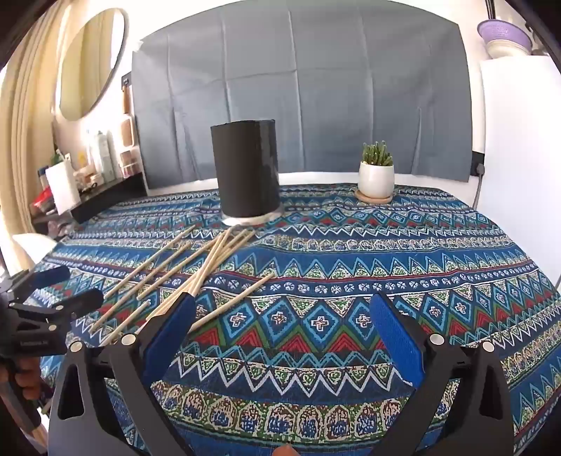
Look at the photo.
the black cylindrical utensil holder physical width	99 millimeters.
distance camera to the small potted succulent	373 millimeters.
